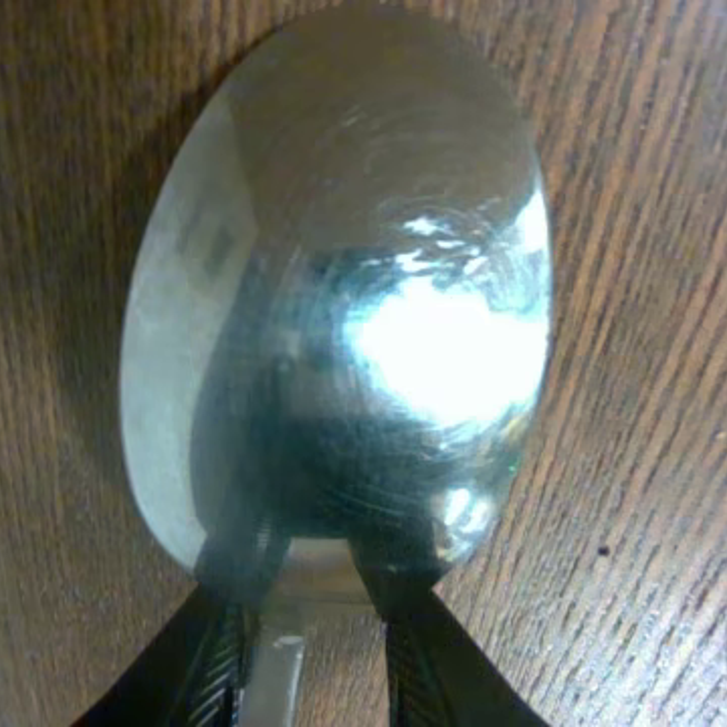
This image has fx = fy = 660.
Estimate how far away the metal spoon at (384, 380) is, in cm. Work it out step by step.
Actual span ≈ 4.5 cm
Opposite edges: (126, 323), (532, 413)
Apparent span = √((532 − 126)² + (413 − 323)²) = 416 px
Distance from the camera = focal length × actual span ÷ apparent span = 660 × 4.5 ÷ 416 = 7.1 cm
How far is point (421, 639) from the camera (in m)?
0.072
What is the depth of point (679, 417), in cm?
7.6
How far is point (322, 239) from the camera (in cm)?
6.3
